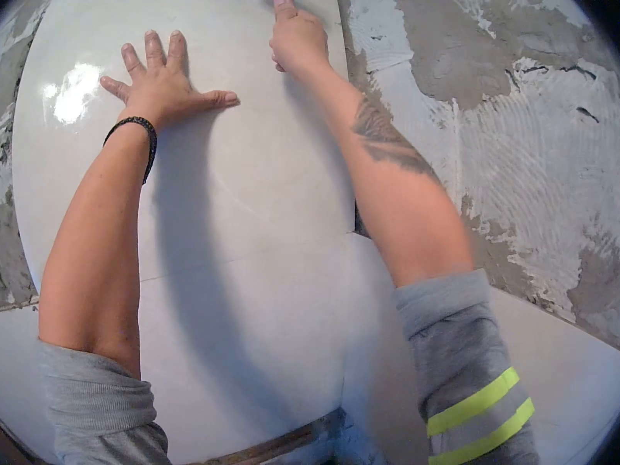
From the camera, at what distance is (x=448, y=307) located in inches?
5.90

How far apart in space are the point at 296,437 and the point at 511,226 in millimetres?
850

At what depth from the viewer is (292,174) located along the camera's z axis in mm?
384

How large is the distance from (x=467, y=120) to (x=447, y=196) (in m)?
0.154

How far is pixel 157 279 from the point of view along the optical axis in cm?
27.9

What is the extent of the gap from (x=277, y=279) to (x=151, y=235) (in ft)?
0.738

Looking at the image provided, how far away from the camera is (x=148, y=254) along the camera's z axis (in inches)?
10.36

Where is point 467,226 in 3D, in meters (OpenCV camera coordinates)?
(0.210, -0.010, 0.268)

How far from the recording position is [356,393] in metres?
0.608

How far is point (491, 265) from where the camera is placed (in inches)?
9.34

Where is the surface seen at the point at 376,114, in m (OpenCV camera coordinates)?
(0.065, -0.112, 0.202)

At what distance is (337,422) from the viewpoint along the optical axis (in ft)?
2.210

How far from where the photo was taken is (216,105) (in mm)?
272

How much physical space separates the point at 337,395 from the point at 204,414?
42.0cm

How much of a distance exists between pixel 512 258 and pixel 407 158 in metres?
0.189

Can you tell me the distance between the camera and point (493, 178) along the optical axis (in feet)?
0.720

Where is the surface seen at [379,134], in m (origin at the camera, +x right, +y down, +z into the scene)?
(0.064, -0.088, 0.196)
